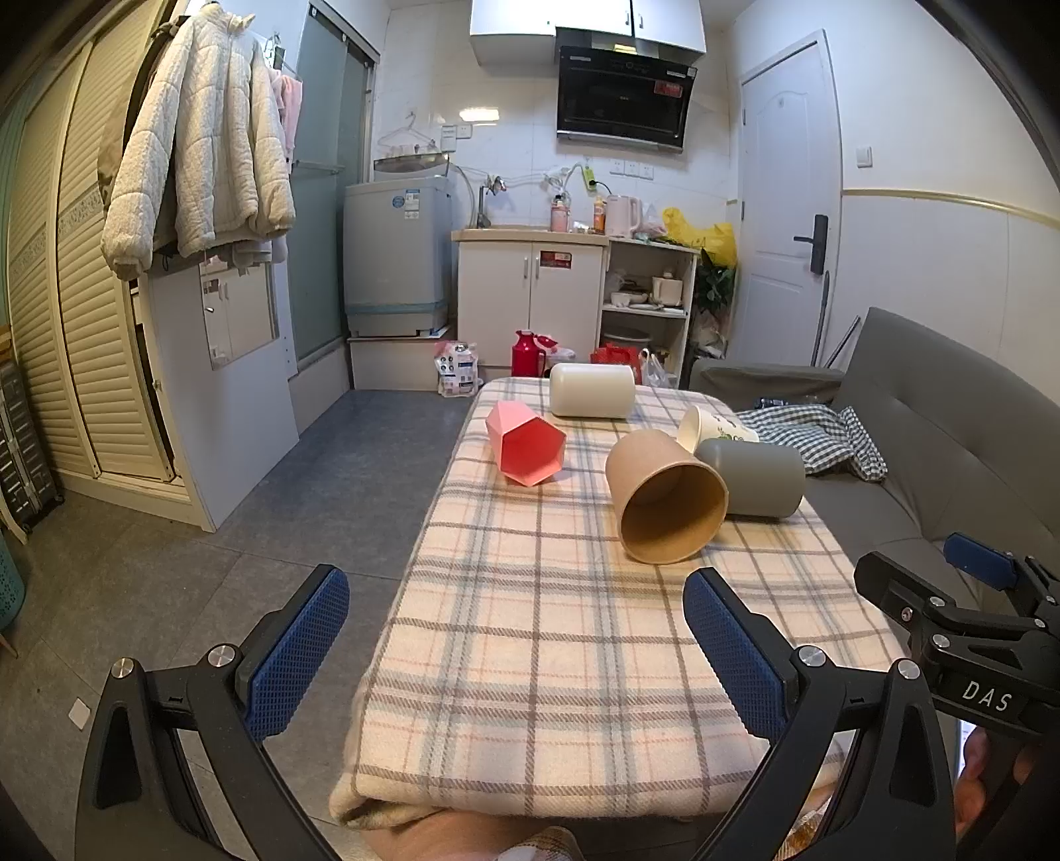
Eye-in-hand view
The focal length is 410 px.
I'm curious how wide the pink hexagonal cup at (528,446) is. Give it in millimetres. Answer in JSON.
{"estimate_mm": 85}
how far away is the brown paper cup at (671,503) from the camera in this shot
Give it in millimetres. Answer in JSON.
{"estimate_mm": 347}
